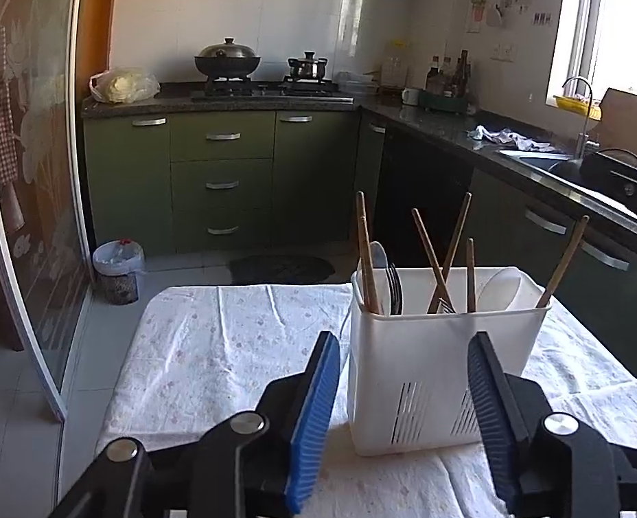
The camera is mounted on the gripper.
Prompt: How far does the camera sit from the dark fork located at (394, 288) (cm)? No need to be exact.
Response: 31 centimeters

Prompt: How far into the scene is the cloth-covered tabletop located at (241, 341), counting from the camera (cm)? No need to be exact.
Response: 48 centimeters

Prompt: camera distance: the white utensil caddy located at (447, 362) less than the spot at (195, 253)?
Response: yes

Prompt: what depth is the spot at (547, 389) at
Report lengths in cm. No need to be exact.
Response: 40 centimeters

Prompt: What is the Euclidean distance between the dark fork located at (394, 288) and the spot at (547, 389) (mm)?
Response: 250 millimeters

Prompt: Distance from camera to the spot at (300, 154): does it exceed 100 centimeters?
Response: yes

